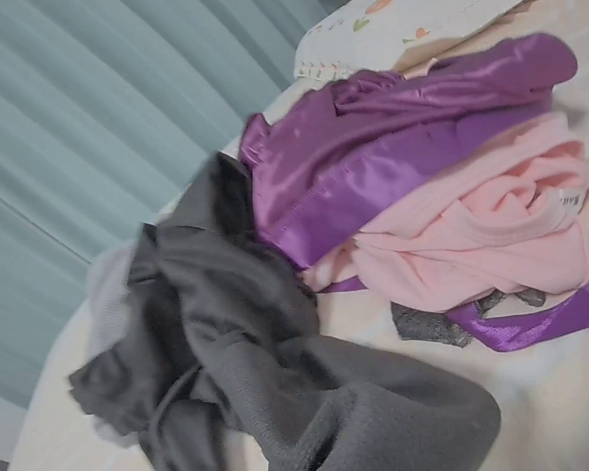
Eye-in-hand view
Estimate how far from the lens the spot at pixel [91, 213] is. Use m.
1.347 m
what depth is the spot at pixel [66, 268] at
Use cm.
142.5 cm
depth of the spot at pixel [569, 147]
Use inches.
5.8 in
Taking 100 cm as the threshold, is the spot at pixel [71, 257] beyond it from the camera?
Yep
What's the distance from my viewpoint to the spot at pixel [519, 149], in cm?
15.3 cm
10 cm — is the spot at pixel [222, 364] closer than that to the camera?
Nope
